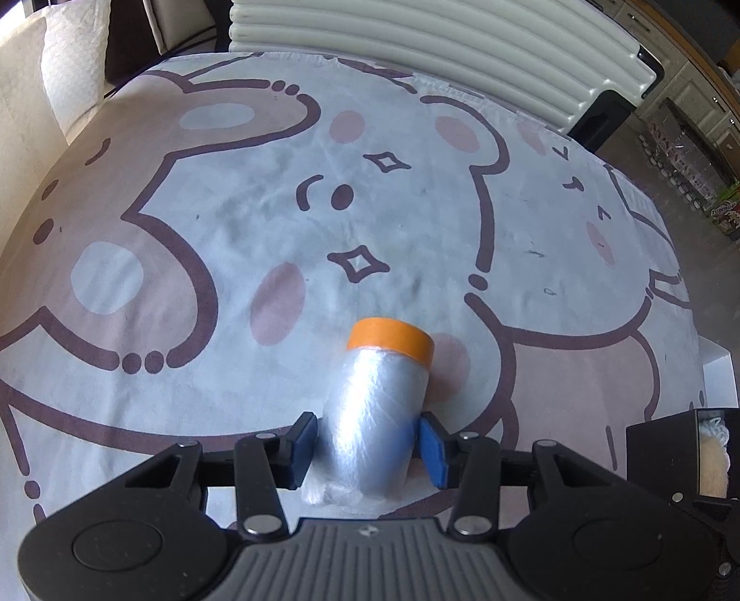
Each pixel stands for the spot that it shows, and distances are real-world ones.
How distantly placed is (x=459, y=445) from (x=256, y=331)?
12.7cm

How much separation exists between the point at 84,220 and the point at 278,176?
0.151 meters

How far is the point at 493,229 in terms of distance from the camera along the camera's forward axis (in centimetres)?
26.2

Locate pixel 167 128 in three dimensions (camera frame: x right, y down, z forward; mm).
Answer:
(-171, -153, 245)

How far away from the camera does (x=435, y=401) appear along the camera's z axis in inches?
7.56

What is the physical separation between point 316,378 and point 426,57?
0.347 meters

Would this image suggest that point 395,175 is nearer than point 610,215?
Yes

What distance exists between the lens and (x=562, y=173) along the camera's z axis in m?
0.333

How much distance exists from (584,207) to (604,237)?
0.123ft

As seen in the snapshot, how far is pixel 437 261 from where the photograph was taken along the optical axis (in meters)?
0.235

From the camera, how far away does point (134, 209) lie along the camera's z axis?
0.205 metres

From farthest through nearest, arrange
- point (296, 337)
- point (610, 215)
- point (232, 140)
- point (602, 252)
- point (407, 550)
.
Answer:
1. point (610, 215)
2. point (602, 252)
3. point (232, 140)
4. point (296, 337)
5. point (407, 550)

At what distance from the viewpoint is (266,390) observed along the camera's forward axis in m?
0.175

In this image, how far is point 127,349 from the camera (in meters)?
0.166

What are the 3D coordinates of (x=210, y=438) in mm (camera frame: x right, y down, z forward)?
(-81, 68, 158)

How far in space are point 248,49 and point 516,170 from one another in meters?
0.315

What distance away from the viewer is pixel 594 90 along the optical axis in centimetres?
30.4

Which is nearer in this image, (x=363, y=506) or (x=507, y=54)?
(x=363, y=506)

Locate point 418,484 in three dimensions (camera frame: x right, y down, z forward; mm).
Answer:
(26, 97, 170)

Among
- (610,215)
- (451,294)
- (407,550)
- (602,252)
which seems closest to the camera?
(407,550)

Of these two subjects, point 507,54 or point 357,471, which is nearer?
point 357,471

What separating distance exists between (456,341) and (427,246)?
68 millimetres

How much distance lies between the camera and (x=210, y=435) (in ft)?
0.519
